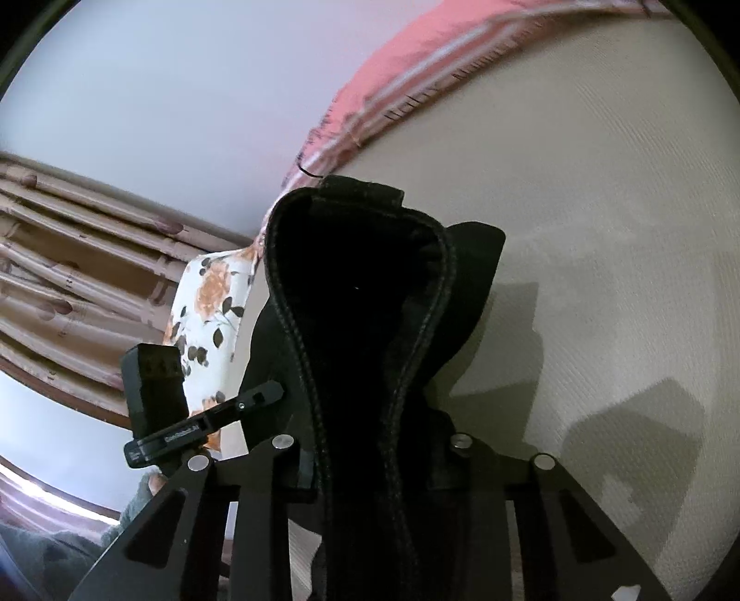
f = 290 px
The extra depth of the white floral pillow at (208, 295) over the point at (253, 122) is 0.220 m.
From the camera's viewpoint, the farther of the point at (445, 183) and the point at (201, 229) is the point at (201, 229).
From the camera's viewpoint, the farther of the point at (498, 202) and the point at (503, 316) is the point at (498, 202).
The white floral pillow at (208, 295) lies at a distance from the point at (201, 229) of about 0.507 m.
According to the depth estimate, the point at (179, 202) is 0.919 m from the camera.
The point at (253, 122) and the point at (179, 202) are 0.615 m apart.
